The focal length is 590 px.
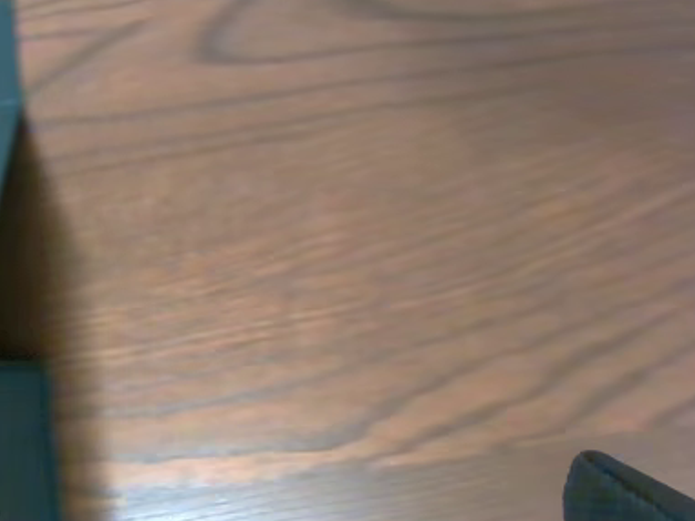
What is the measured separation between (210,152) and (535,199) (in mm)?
186

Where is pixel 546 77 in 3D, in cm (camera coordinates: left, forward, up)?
(-10.9, 35.0, 10.2)

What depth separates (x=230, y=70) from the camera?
14.03 inches

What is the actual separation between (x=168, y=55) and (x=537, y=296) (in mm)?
258

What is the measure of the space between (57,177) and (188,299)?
0.12 metres

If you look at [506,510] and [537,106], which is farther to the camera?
[537,106]

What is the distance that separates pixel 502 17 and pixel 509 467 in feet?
0.82

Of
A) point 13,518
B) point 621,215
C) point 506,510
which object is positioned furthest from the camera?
point 621,215

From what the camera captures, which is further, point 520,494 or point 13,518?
point 520,494

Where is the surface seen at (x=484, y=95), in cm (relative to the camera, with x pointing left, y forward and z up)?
(-7.5, 35.0, 9.3)

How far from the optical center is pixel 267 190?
34.4 cm

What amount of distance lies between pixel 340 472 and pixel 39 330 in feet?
0.64

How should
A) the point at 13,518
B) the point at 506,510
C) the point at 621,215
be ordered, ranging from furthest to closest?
the point at 621,215, the point at 506,510, the point at 13,518

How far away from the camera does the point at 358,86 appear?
0.35 m

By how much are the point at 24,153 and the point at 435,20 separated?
262 millimetres

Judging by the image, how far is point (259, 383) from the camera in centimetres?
32.7

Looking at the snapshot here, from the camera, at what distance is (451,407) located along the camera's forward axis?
32.3 cm

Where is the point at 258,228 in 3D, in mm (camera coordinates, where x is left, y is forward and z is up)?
(52, 341, 18)

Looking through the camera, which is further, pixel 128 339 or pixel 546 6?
pixel 546 6

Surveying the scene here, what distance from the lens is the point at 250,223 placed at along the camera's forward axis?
1.120 ft

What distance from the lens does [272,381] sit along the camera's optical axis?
327 mm

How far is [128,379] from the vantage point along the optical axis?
0.33 m

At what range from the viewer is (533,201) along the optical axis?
0.34 metres
